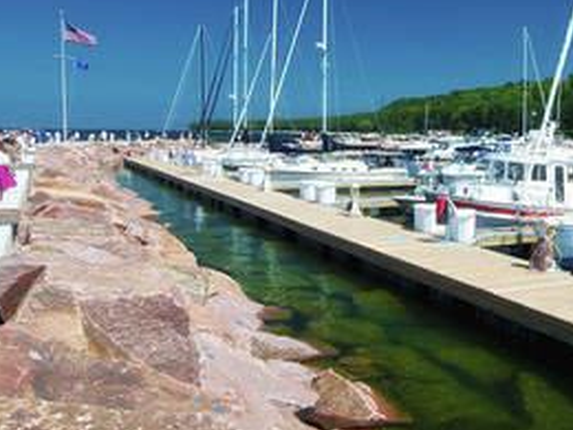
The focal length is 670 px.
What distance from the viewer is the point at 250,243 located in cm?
2284

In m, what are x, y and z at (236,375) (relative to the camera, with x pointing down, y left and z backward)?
(1.88, 0.52, -8.26)

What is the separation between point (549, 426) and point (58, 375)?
6052 mm

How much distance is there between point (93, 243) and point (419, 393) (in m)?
5.05

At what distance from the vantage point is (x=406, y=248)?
1606cm

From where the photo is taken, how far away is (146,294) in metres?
6.90

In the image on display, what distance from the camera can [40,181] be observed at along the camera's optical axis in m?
21.8

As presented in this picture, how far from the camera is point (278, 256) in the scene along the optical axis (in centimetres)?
2038

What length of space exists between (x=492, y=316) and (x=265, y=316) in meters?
4.52

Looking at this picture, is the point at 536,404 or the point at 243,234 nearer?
the point at 536,404

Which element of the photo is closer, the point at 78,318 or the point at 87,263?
the point at 78,318

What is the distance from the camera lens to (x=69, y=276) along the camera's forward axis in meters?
7.21

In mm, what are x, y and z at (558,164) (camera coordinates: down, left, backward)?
(-1476, -8040, -18717)

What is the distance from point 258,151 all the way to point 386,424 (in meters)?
40.5

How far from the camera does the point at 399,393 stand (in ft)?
31.4

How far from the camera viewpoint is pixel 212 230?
85.4 ft

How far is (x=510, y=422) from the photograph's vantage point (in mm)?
8514

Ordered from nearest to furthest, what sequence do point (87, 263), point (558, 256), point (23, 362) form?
point (23, 362)
point (87, 263)
point (558, 256)

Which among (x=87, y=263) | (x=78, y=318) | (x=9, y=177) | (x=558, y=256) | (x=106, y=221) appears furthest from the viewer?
(x=9, y=177)

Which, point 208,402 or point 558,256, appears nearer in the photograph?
point 208,402

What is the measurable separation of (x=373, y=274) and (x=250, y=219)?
12004 millimetres

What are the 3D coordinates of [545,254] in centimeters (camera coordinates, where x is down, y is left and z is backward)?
(82, -511, -1261)

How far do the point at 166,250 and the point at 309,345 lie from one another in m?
4.91
